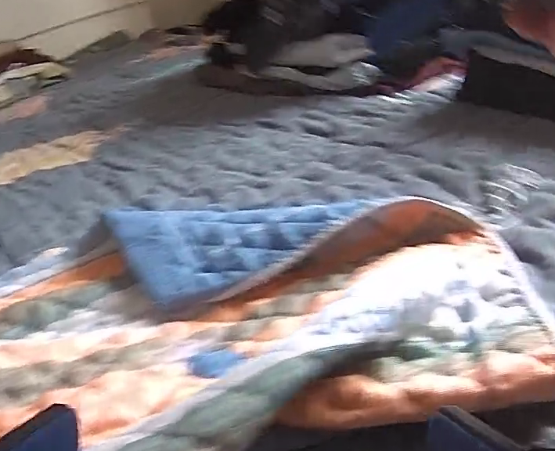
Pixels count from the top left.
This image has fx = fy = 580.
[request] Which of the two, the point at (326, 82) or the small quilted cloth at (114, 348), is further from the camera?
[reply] The point at (326, 82), by depth.
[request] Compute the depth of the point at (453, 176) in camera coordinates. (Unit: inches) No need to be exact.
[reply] Somewhere near 20in.
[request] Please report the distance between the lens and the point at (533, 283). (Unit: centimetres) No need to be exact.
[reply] Estimated at 35cm.
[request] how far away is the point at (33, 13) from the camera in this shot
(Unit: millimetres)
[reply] That's 1716mm.
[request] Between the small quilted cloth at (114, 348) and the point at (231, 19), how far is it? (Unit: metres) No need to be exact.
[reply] Straight line: 0.82m.
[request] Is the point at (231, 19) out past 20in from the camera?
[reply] yes
